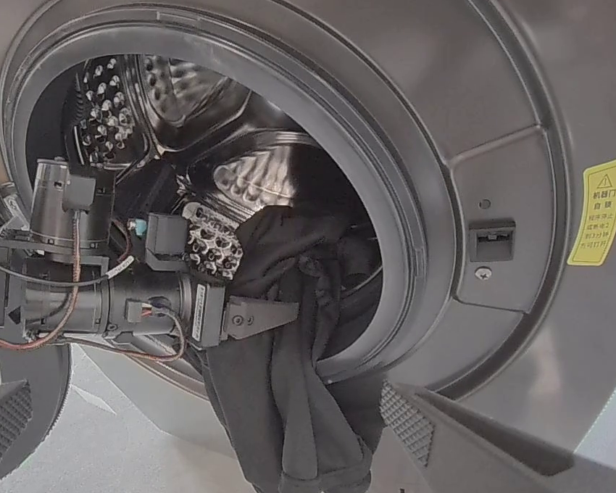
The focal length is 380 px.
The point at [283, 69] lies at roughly 0.146m from the camera.
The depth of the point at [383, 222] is 0.188m.
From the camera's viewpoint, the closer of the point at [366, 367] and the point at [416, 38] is the point at [416, 38].
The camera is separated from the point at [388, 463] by 0.398m.
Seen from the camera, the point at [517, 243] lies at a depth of 0.178m.
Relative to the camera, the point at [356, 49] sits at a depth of 0.139m.
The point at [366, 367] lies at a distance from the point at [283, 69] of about 0.219m.
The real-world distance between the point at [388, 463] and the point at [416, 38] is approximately 0.413m.
